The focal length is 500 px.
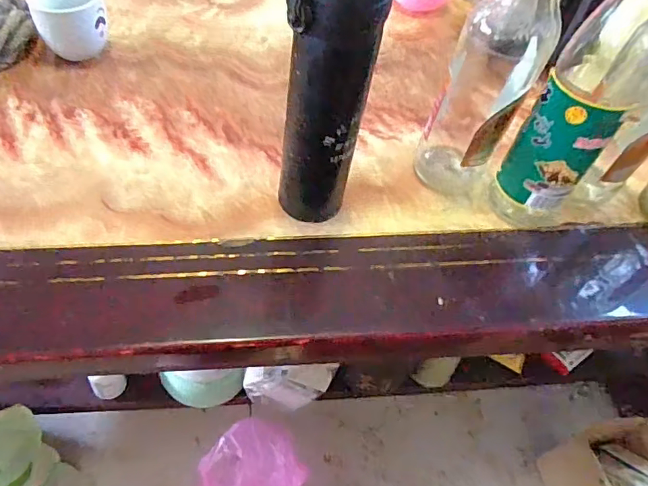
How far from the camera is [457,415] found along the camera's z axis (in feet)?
2.791

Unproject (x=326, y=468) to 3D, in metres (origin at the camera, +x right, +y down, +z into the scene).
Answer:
(0.002, 0.351, 0.773)

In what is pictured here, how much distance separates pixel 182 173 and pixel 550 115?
319 mm

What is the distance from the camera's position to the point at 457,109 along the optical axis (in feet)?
1.719

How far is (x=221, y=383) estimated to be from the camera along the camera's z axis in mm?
677

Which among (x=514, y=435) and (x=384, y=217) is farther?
(x=514, y=435)

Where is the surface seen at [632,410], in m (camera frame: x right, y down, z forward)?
(0.473, 0.260, 0.820)

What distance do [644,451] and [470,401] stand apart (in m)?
0.235

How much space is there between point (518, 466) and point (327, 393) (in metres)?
0.370

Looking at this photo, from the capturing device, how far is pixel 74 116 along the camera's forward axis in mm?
501

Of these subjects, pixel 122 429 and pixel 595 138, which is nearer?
pixel 595 138

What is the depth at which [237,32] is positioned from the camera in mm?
631

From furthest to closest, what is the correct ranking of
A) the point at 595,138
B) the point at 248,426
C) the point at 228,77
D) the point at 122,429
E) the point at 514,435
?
the point at 514,435, the point at 122,429, the point at 248,426, the point at 228,77, the point at 595,138

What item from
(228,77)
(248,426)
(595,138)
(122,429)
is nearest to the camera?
(595,138)

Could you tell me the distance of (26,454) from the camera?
58.0 centimetres

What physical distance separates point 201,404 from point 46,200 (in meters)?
0.366

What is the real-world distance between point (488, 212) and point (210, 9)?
46.0cm

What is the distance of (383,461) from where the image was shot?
2.629 feet

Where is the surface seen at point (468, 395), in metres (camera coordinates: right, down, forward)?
(0.240, 0.258, 0.864)

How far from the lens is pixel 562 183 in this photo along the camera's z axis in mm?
439

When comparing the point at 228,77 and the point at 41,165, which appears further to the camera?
the point at 228,77

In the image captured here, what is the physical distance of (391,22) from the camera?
69.8 centimetres

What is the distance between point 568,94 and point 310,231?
22.4 cm
